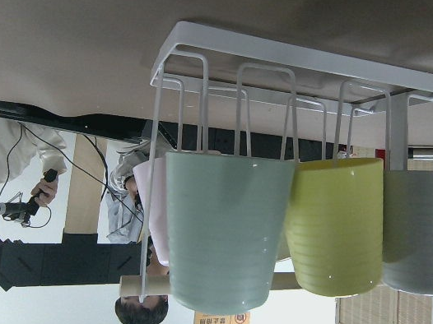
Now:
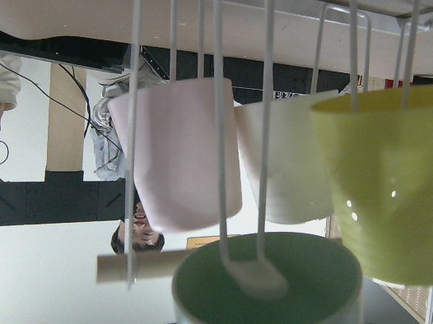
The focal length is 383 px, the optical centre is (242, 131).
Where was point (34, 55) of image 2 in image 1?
[66, 128]
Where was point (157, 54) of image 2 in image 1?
[170, 128]
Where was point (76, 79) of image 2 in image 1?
[98, 148]
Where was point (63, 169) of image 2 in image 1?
[80, 232]
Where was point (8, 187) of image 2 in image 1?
[27, 249]
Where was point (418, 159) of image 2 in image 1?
[330, 203]
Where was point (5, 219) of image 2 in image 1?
[21, 279]
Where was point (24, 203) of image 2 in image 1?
[41, 264]
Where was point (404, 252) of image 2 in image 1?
[328, 267]
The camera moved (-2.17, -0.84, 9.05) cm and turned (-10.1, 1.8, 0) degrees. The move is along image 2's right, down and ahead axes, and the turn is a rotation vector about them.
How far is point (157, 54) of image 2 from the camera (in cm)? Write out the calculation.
Match in image 1: (170, 128)
Lens distortion: small
With the camera's turn undone = (170, 128) rotated by (10.1, -1.8, 0) degrees = (156, 59)
Shift in y = 59 - 54 = 5 px, too small to triangulate
Depth: about 58.1 cm
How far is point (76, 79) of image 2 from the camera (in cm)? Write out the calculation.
Match in image 1: (98, 148)
Lens distortion: small
With the camera's turn undone = (98, 148) rotated by (10.1, -1.8, 0) degrees = (83, 80)
Shift in x = 83 - 76 = 7 px, too small to triangulate
Depth: about 105.1 cm
